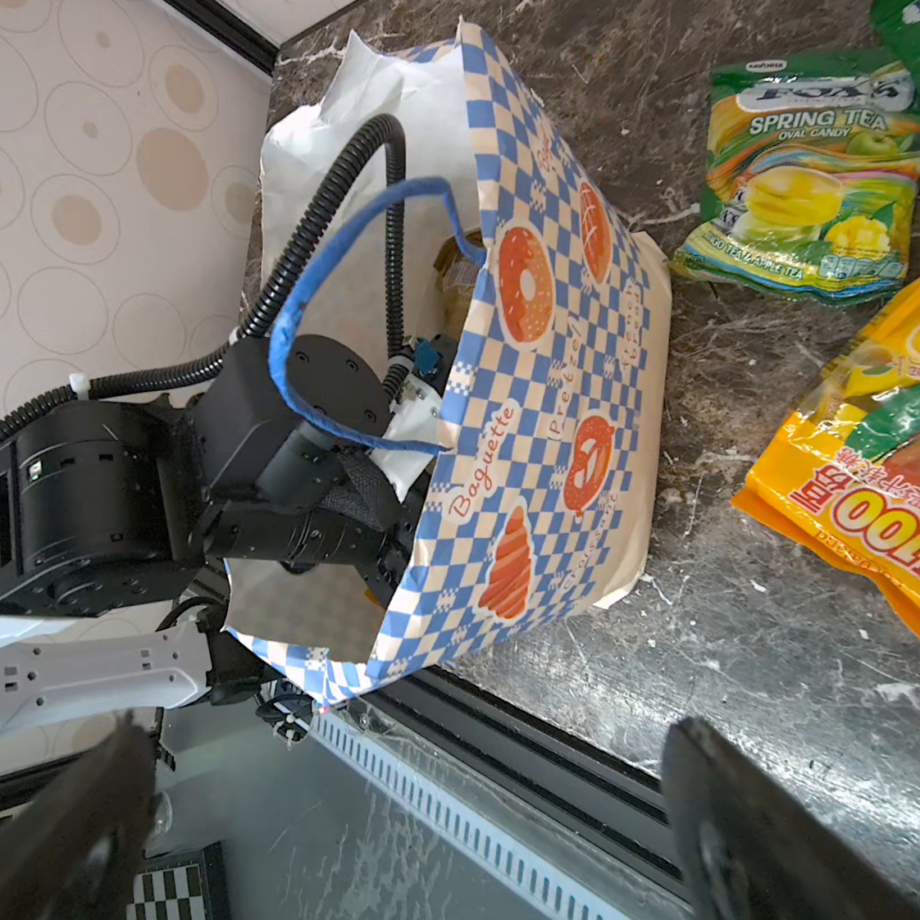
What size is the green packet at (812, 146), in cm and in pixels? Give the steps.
Physical span ≈ 15.3 cm
Edges: (783, 293), (832, 52)
Span in pixels = √((832 − 783)² + (293 − 52)²) = 246 px
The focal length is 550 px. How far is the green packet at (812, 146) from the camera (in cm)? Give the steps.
Distance = focal length × physical span / span in pixels = 550 × 15.3 / 246 = 34.2 cm
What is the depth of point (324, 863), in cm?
59.5
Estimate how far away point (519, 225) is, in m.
0.21
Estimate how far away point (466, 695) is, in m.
0.51
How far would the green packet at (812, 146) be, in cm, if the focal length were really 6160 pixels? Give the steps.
Distance = focal length × physical span / span in pixels = 6160 × 15.3 / 246 = 383.1 cm
